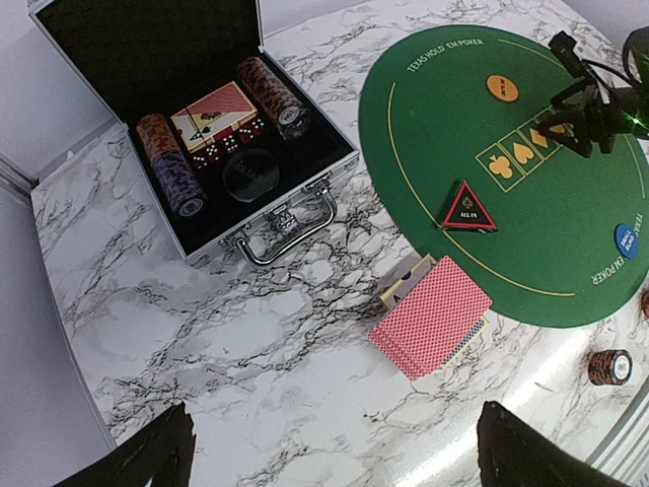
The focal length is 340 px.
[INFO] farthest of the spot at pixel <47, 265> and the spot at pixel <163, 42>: spot at pixel <47, 265>
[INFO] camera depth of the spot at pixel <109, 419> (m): 0.286
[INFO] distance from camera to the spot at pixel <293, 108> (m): 0.348
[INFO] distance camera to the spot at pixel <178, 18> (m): 0.265
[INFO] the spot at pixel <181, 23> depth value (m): 0.272
